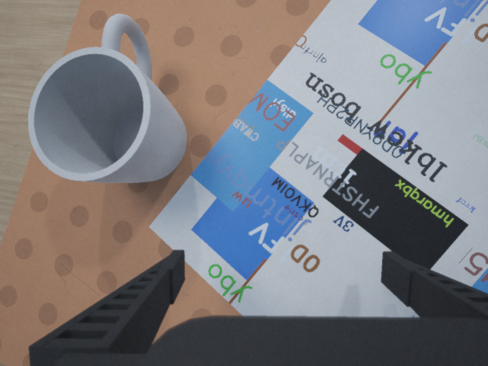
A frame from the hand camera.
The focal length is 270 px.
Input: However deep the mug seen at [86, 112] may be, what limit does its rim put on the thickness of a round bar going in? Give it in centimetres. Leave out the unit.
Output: 7
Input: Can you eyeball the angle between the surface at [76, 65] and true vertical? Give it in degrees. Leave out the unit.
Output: 1
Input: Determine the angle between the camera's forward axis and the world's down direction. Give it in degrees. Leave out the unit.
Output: 11
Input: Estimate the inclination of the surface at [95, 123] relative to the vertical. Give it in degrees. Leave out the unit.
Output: 6
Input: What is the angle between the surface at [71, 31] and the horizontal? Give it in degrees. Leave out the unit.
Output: 7
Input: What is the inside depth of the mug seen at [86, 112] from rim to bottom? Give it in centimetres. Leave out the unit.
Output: 6
